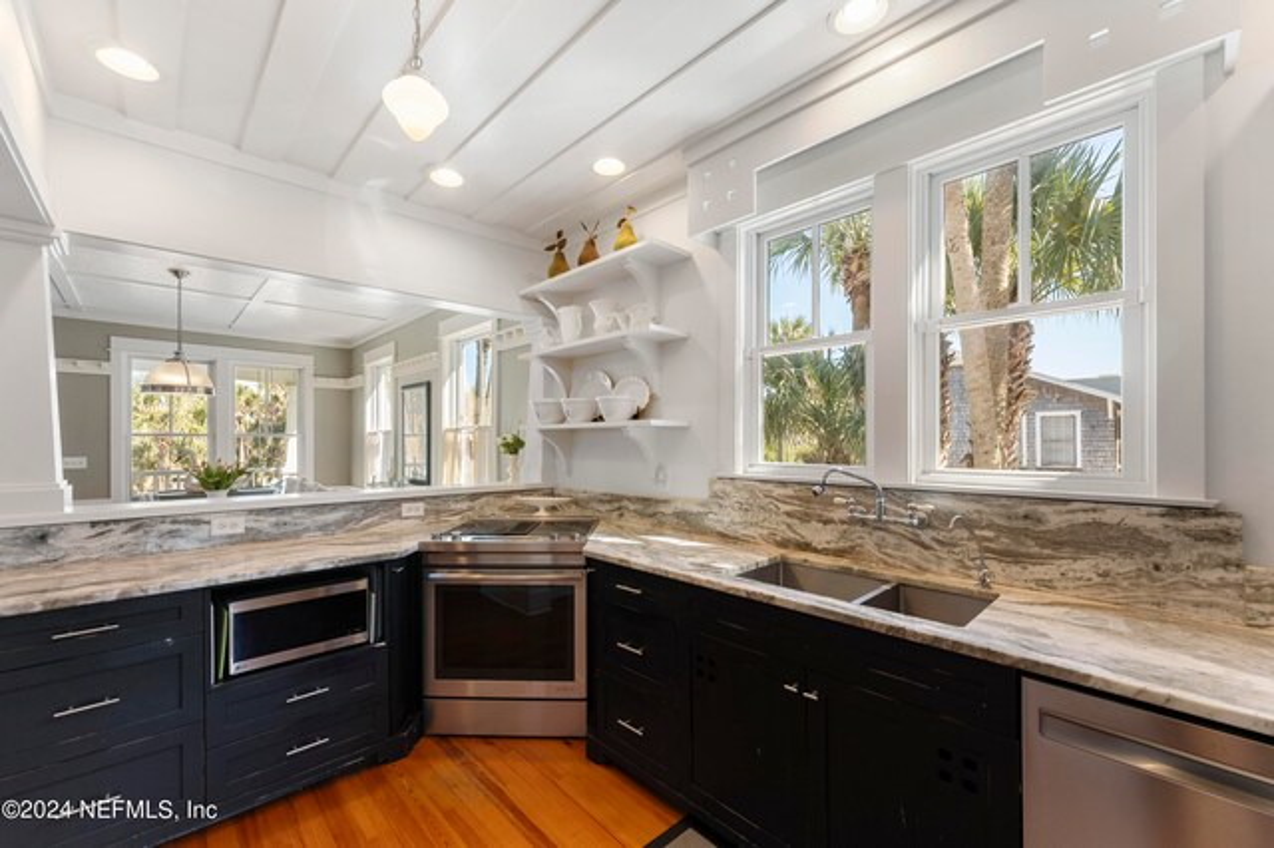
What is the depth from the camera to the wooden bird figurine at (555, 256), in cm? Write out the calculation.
Edges: (558, 230), (562, 273)
Actual size parallel to the image plane ≈ 26.7 cm
Size in the image = sqrt((562 - 558)^2 + (273 - 230)^2) = 43 px
Focal length ≈ 550 px
Depth = focal length * actual size / size in the image = 550 * 26.7 / 43 = 341.5 cm
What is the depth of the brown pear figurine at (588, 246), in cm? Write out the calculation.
Edges: (584, 221), (584, 265)
Actual size parallel to the image plane ≈ 24.9 cm
Size in the image = 265 - 221 = 44 px
Depth = focal length * actual size / size in the image = 550 * 24.9 / 44 = 311.2 cm
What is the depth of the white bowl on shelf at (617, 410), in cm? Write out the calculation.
Edges: (598, 408), (638, 408)
Actual size parallel to the image plane ≈ 21.4 cm
Size in the image = 638 - 598 = 40 px
Depth = focal length * actual size / size in the image = 550 * 21.4 / 40 = 294.2 cm
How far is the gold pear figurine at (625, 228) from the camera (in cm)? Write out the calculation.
Edges: (630, 205), (622, 250)
Actual size parallel to the image plane ≈ 23.7 cm
Size in the image = sqrt((630 - 622)^2 + (250 - 205)^2) = 46 px
Depth = focal length * actual size / size in the image = 550 * 23.7 / 46 = 283.4 cm
